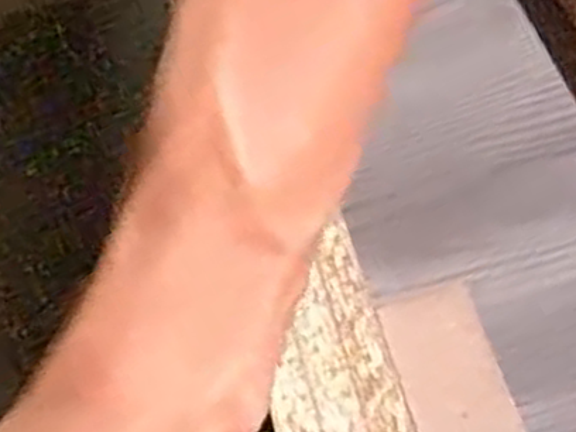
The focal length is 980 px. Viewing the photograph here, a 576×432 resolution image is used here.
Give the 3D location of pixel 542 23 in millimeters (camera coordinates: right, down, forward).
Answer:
(104, -78, 388)

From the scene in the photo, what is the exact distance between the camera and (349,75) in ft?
0.800

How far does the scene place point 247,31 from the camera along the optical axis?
23.6 centimetres

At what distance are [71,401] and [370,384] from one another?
8.5cm

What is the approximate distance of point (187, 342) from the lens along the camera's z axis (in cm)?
23.5

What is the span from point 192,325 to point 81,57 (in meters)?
0.220

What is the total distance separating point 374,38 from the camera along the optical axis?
0.798 ft

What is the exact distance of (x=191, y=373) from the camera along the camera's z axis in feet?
0.772

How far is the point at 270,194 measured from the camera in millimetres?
243

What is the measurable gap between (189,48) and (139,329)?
0.069 metres

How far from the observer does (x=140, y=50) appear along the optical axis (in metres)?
0.415

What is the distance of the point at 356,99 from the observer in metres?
0.247

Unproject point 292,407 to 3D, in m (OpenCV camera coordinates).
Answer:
(0.002, 0.054, 0.276)

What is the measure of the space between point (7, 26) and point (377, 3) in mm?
238

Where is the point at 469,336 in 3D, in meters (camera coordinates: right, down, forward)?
(0.054, 0.036, 0.289)

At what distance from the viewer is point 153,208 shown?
23.8 cm
